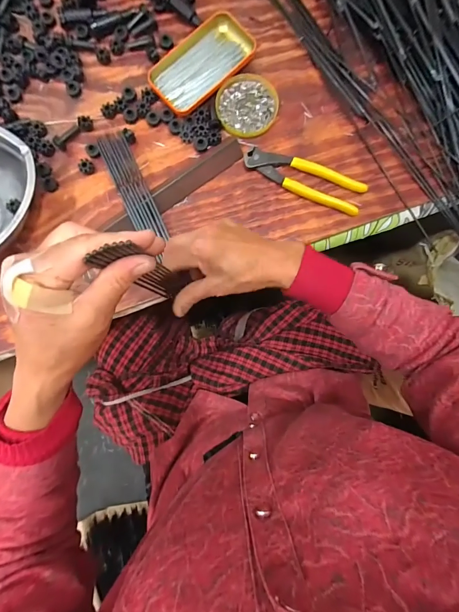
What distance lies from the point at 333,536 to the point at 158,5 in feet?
2.120

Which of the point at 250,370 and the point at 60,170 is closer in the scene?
the point at 60,170

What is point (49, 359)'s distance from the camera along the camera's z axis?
0.220 meters

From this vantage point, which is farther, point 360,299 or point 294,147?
point 294,147

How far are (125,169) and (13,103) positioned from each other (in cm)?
19.9

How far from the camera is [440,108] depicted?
42.8 centimetres

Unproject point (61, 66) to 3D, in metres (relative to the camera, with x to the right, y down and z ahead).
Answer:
(-0.232, -0.330, 0.446)

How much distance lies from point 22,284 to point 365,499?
256mm

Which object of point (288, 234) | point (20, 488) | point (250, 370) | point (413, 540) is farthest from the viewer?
point (250, 370)

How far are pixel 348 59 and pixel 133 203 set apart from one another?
366mm

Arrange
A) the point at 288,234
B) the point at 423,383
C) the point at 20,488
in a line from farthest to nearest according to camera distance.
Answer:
the point at 288,234
the point at 423,383
the point at 20,488

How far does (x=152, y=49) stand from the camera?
1.470 ft

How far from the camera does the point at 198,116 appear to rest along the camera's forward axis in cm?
44.0

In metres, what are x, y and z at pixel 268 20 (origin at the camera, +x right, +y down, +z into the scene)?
(0.056, -0.412, 0.466)

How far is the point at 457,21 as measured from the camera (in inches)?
16.03

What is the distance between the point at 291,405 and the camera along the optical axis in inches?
18.62

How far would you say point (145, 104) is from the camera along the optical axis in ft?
1.460

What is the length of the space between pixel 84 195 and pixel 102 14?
0.264m

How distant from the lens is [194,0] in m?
0.463

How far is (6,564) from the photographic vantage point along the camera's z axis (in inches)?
10.33

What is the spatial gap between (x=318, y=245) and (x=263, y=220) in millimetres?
91

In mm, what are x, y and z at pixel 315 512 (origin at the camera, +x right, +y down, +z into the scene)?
(58, 138, 216)
